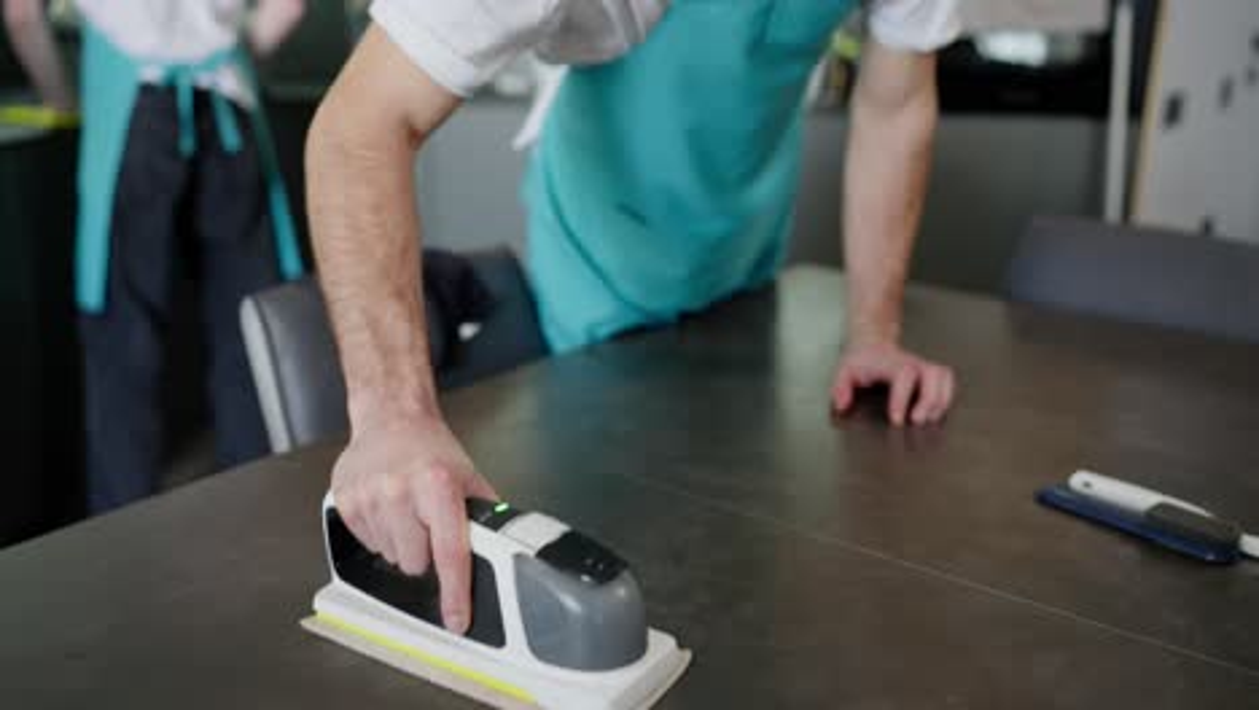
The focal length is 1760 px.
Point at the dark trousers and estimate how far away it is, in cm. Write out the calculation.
Position in the image: (146, 286)
Endpoints: (141, 496), (205, 98)
Apparent size = √((205 - 141)² + (496 - 98)²) = 403 px
Actual size ≈ 69.8 cm
Depth = focal length · actual size / apparent size = 1760 · 69.8 / 403 = 304.8 cm
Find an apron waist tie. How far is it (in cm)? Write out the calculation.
Position in the image: (189, 111)
Endpoints: (173, 65), (230, 151)
Apparent size = √((230 - 173)² + (151 - 65)²) = 103 px
Actual size ≈ 17.2 cm
Depth = focal length · actual size / apparent size = 1760 · 17.2 / 103 = 293.9 cm
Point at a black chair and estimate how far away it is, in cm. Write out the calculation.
Position in the image: (318, 369)
Endpoints: (254, 375), (536, 316)
Apparent size = √((536 - 254)² + (375 - 316)²) = 288 px
Actual size ≈ 31.5 cm
Depth = focal length · actual size / apparent size = 1760 · 31.5 / 288 = 192.5 cm
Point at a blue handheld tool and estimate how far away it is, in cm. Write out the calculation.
Position in the image: (1155, 523)
Endpoints: (1039, 493), (1238, 547)
Apparent size = √((1238 - 1039)² + (547 - 493)²) = 206 px
Actual size ≈ 18.8 cm
Depth = focal length · actual size / apparent size = 1760 · 18.8 / 206 = 160.6 cm
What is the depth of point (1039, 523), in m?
1.65
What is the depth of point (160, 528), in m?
1.59
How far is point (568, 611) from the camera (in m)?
1.35
